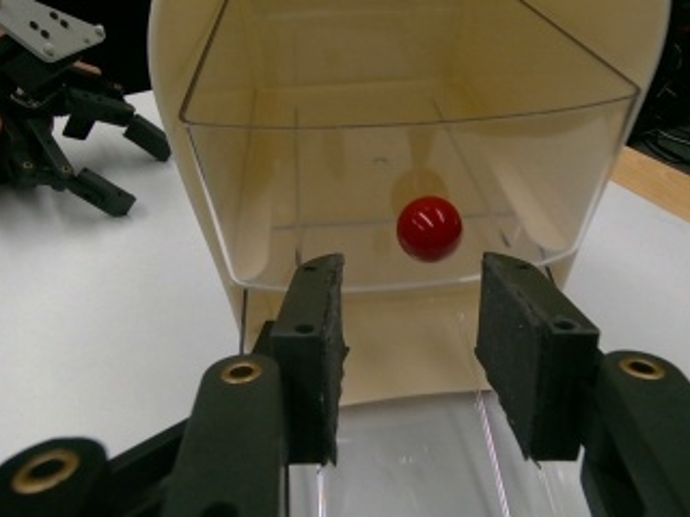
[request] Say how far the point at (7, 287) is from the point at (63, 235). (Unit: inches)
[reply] 2.1
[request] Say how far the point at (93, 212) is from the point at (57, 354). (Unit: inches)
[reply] 5.3
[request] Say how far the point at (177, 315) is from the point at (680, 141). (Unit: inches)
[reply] 76.1
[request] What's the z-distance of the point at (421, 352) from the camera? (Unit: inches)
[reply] 9.1
